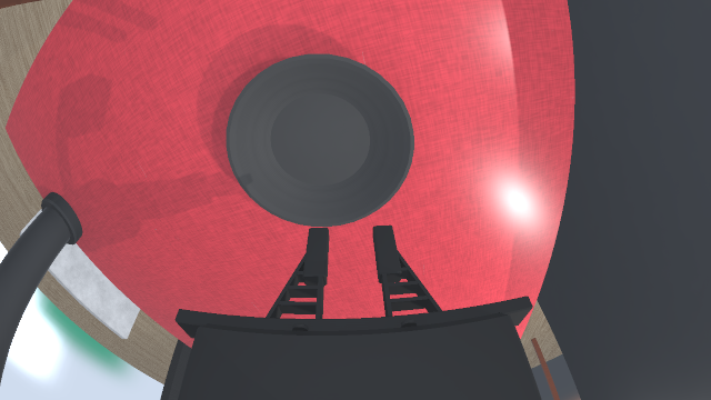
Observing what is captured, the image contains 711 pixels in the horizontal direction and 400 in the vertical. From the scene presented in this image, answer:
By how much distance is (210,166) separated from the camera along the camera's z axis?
224 mm

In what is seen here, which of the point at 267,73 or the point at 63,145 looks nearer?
the point at 267,73

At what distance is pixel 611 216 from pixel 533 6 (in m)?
0.527

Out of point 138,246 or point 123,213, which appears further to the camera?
point 138,246

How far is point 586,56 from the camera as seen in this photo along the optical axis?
34.5cm

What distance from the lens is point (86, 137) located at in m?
0.188

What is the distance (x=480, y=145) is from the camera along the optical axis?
0.225 metres

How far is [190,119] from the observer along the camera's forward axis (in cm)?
19.7

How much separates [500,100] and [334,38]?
14.6 centimetres

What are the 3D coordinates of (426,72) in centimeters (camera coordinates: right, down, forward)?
(5.4, -9.8, 18.8)

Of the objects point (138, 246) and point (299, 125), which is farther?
point (138, 246)

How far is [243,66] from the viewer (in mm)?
177

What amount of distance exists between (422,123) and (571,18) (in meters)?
0.497

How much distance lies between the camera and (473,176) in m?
0.244

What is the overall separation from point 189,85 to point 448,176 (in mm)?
243

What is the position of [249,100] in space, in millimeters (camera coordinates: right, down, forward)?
(-76, -71, 176)

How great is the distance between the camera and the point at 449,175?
0.794 feet
